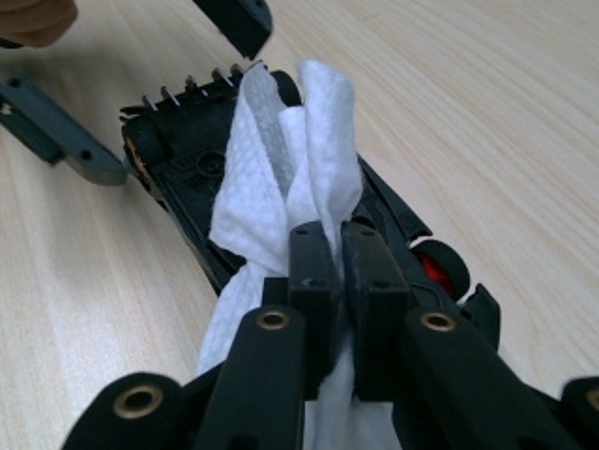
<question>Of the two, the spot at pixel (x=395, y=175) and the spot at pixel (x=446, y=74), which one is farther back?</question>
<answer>the spot at pixel (x=446, y=74)</answer>
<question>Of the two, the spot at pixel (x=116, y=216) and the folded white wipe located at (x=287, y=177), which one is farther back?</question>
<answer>the spot at pixel (x=116, y=216)</answer>
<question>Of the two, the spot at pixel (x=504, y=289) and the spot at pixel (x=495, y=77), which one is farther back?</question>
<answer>the spot at pixel (x=495, y=77)</answer>
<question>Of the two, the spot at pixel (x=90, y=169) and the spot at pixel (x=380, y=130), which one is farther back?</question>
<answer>the spot at pixel (x=380, y=130)</answer>
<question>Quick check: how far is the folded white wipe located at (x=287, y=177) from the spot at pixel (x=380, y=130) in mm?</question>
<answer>106 mm</answer>
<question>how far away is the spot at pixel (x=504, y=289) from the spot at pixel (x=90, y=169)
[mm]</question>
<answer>149 mm</answer>
